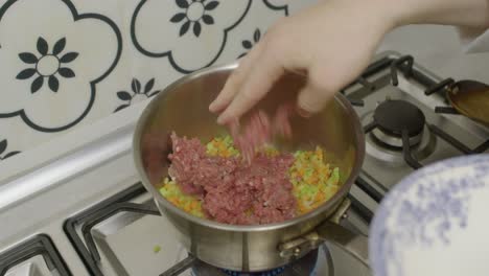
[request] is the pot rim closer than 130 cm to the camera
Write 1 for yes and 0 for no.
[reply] 1
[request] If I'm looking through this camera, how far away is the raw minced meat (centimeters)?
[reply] ~96.2 cm.
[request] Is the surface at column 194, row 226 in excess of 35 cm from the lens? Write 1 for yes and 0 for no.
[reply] 1
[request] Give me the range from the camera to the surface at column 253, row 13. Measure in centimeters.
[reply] ~108.1 cm.
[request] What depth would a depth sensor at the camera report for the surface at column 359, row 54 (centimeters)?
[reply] ~83.5 cm.
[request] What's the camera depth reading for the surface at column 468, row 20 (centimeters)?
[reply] ~93.2 cm.
